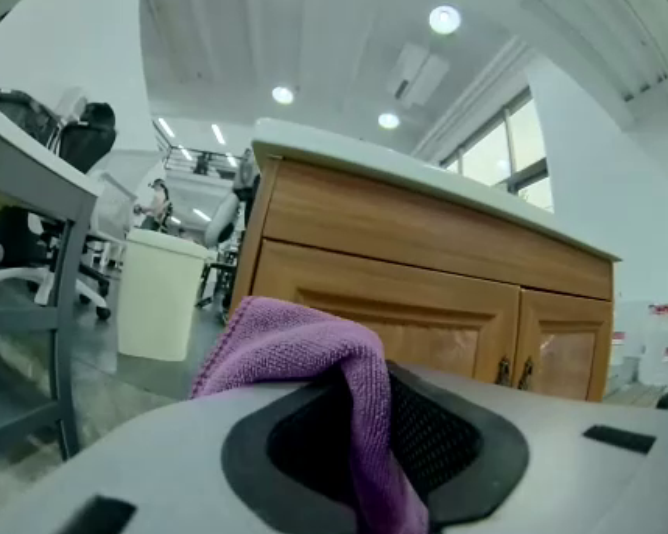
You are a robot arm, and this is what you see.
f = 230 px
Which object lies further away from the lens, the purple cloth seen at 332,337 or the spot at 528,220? The spot at 528,220.
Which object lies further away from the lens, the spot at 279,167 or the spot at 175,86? The spot at 175,86.
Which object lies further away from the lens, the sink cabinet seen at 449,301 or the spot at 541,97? The spot at 541,97.
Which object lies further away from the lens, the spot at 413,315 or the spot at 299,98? The spot at 299,98.
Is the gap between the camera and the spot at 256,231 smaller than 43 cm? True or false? True.
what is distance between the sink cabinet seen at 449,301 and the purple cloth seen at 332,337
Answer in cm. It's about 15.9 cm.
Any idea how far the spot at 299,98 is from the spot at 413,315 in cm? It's about 727.5 cm.
